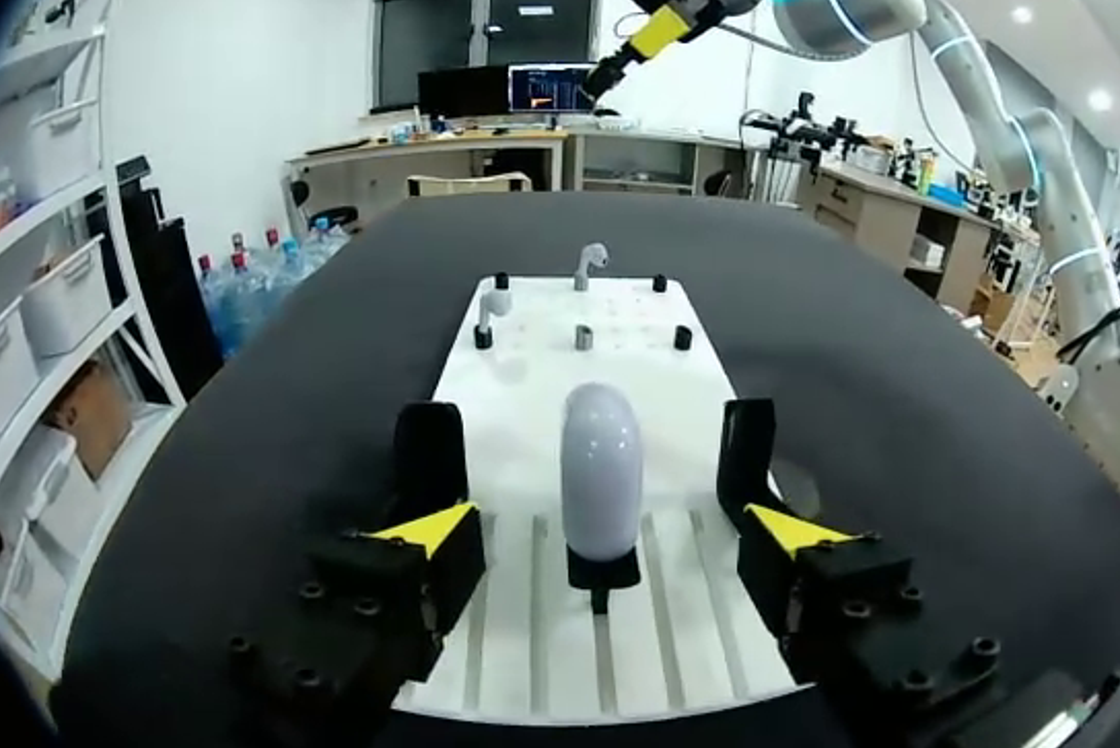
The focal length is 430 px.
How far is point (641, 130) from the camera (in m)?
2.284
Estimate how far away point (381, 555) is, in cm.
6.6
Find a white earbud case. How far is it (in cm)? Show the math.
Pixel: (600, 464)
Endpoints: (561, 472), (641, 472)
Size in the image = 641 - 561 = 80 px
True size: about 2.2 cm
Distance = focal length * true size / size in the image = 430 * 2.2 / 80 = 11.8 cm
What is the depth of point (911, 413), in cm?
22.9
